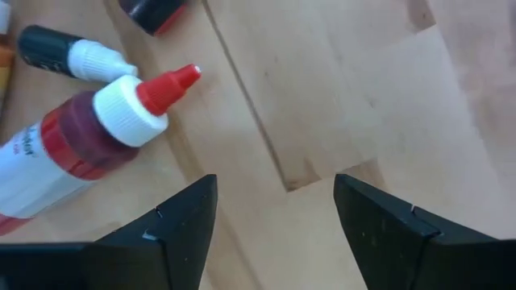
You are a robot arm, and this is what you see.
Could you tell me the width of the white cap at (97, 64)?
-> 0.6 inches
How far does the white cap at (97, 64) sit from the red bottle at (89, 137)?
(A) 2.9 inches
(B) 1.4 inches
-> B
